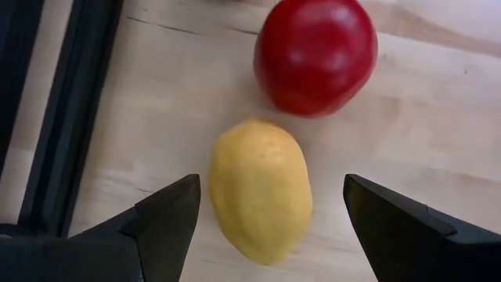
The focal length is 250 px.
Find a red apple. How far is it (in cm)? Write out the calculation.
Position in the image: (315, 54)
Endpoints: (254, 58), (376, 58)
Size in pixels = 376 - 254 = 122 px
Physical size ≈ 6.5 cm
Depth = focal length × physical size / size in pixels = 250 × 6.5 / 122 = 13.3 cm
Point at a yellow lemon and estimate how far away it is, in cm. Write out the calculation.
Position in the image: (261, 188)
Endpoints: (240, 123), (281, 260)
Size in pixels = √((281 - 240)² + (260 - 123)²) = 143 px
Physical size ≈ 7.8 cm
Depth = focal length × physical size / size in pixels = 250 × 7.8 / 143 = 13.6 cm
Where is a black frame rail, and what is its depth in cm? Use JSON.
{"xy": [70, 117], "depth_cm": 16.7}
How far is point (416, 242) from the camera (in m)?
0.07
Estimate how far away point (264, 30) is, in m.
0.13
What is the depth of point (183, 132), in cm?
18.0
